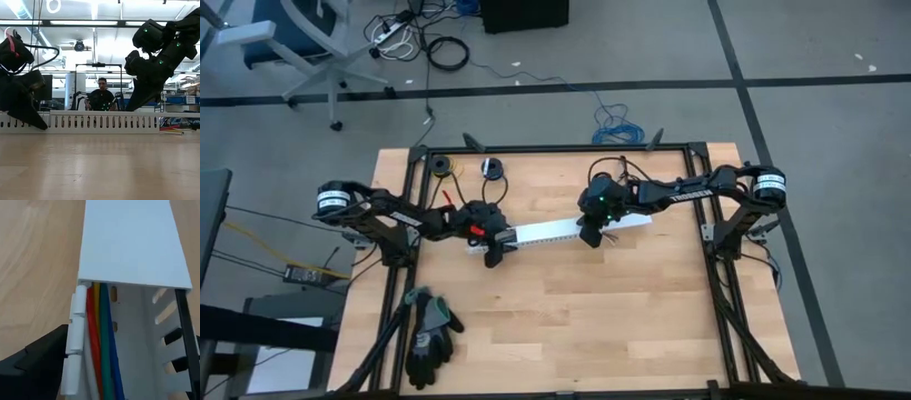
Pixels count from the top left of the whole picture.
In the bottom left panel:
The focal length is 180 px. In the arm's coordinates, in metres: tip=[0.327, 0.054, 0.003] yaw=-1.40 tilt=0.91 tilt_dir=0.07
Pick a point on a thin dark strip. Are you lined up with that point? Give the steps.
Thin dark strip: at (185, 333)
Spot straight below the gripper: (118, 336)
Offset right in the picture ~ 0.020 m
Offset up in the picture ~ -0.013 m
Picture right, in the arm's axes = (cos(yaw), sin(yaw)) = (cos(-1.40), sin(-1.40)) = (0.170, -0.985)
Picture up, in the arm's axes = (-sin(yaw), cos(yaw)) = (0.985, 0.170)
Move = offset right * picture right + offset up * picture up = 0.020 * (0.170, -0.985) + (-0.013) * (0.985, 0.170) = (-0.009, -0.022) m
Target = tip + move = (0.327, 0.054) + (-0.009, -0.022) = (0.318, 0.032) m
Length of the move = sqrt((-0.009)**2 + (-0.022)**2) = 0.024 m
Lined up (within 0.02 m)? 0.024 >= 0.02, so no
